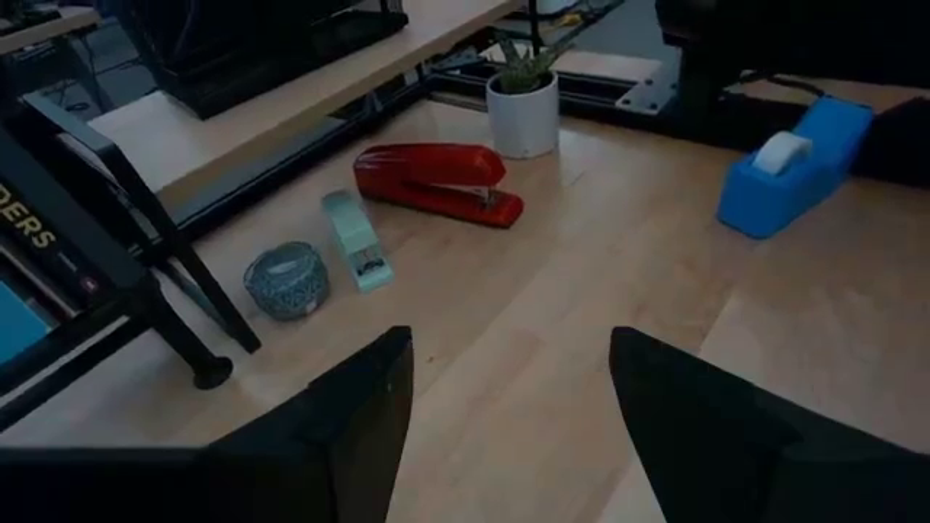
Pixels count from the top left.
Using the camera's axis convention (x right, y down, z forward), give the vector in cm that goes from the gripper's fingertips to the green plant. (4.7, -17.7, 35.8)
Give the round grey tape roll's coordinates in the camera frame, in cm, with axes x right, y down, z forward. (-14.2, 1.1, 36.5)
